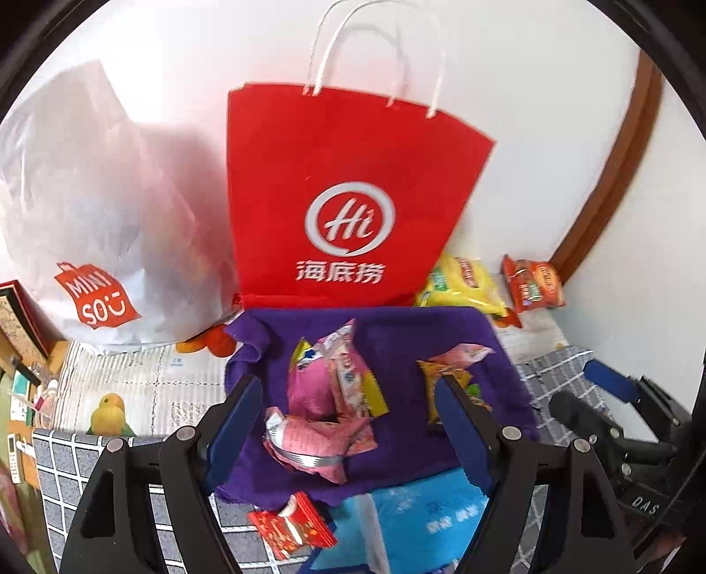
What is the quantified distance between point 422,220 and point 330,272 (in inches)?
4.47

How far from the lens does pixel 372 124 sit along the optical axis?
0.578ft

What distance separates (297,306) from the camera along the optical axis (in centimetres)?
32.4

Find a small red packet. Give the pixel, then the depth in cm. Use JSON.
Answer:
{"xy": [291, 528], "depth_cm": 15.7}

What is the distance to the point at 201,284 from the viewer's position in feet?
0.875

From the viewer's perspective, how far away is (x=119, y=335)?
227 mm

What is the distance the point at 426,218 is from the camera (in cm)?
25.7

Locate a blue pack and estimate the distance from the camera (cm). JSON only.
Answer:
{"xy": [424, 521], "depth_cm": 16.0}

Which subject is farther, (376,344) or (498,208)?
(498,208)

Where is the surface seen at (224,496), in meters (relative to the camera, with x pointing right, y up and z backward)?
(-0.112, -0.171, -0.182)

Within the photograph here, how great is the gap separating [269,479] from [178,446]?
0.545 feet

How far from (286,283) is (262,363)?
93 millimetres

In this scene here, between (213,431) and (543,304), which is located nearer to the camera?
(213,431)

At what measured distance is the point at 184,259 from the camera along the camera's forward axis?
0.767 feet

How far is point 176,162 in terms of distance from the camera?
0.239m

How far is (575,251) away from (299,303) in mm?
642

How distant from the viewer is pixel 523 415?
0.269 m

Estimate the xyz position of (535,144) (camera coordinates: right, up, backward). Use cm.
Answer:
(30.8, 26.7, -30.7)

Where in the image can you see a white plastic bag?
[97, 212]
